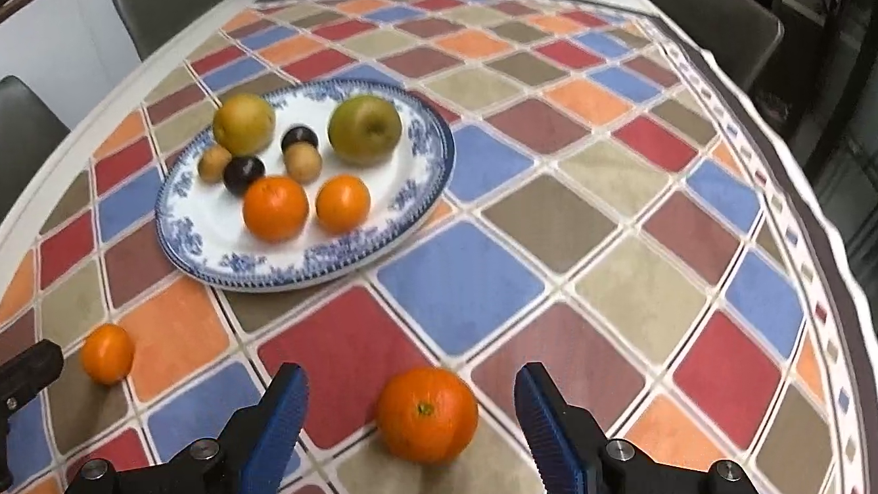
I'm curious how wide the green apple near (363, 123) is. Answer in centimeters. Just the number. 4.8
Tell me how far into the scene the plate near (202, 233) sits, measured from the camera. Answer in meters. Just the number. 0.239
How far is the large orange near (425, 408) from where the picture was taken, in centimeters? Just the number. 14.5
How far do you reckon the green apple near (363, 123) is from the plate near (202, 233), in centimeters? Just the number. 12.6
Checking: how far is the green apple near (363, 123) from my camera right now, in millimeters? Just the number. 246
